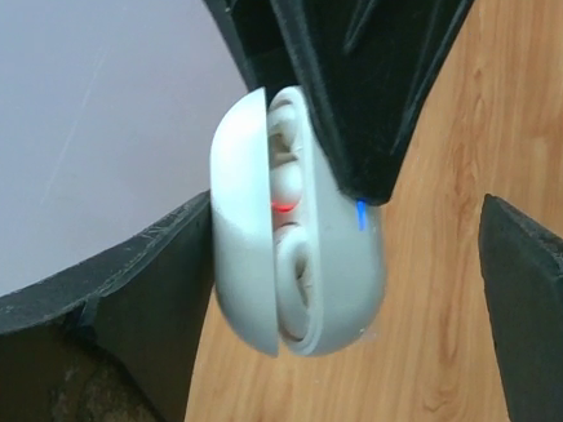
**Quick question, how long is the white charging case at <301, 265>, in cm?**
6.4

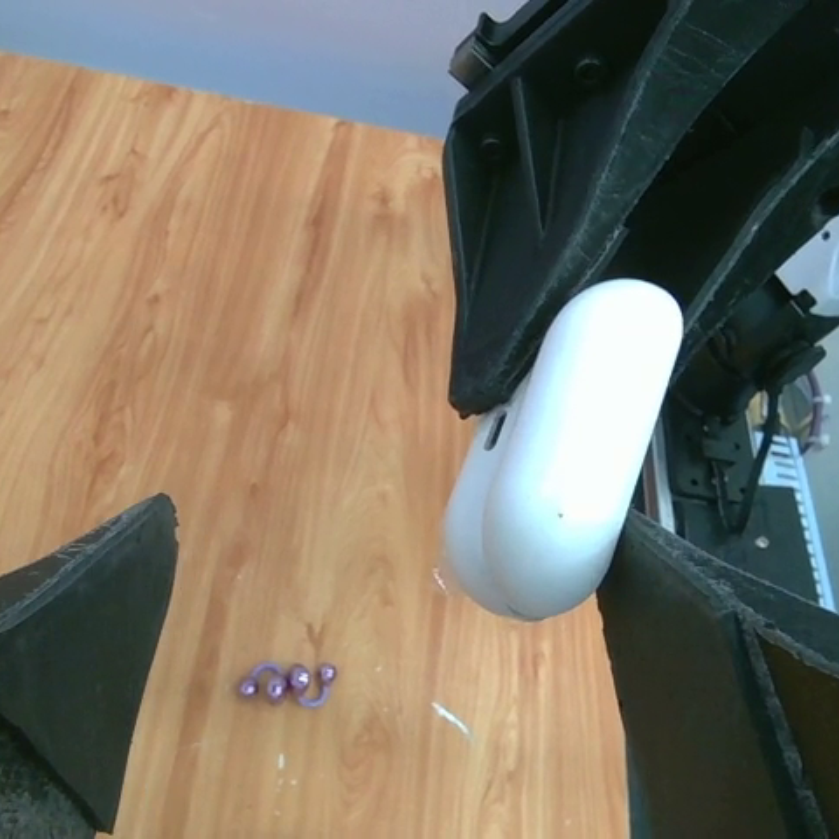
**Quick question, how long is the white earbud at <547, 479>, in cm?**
6.3

